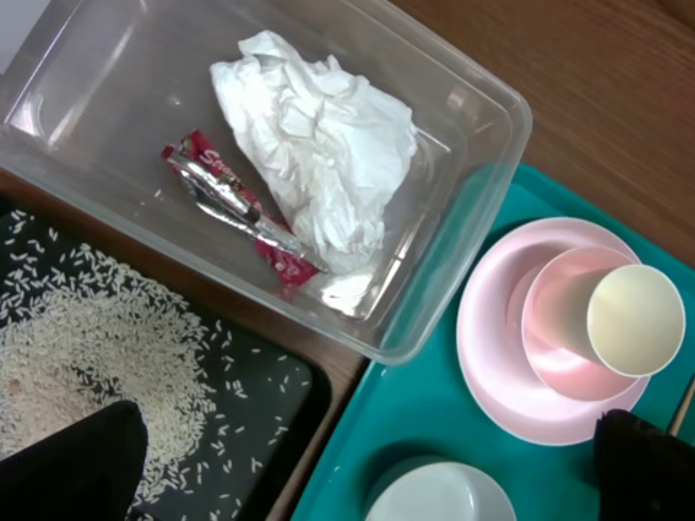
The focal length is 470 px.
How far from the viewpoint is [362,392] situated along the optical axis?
36.2 centimetres

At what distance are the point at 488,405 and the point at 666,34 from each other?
377 mm

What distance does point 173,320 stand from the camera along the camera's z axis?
1.145 ft

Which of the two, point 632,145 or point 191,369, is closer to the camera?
point 191,369

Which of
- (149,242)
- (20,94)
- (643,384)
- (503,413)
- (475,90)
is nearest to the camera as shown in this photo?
(149,242)

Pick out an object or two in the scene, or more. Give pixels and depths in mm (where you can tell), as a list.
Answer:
- black tray [296, 421]: 361 mm
- clear tub [80, 103]

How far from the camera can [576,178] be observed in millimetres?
402

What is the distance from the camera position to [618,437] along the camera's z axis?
84 millimetres

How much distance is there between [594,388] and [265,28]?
1.220ft

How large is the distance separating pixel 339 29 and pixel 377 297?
0.198 meters

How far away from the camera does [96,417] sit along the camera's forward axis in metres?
0.084

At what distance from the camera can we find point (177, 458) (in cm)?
34.8

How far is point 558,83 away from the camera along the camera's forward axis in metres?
0.401

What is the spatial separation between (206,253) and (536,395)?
11.38 inches

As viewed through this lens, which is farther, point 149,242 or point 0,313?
point 0,313

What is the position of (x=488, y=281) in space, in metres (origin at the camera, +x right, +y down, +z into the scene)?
(0.114, 0.017, 0.373)

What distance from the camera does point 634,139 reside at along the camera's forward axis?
412 millimetres

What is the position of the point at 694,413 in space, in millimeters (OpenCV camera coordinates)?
(316, 139, 406)
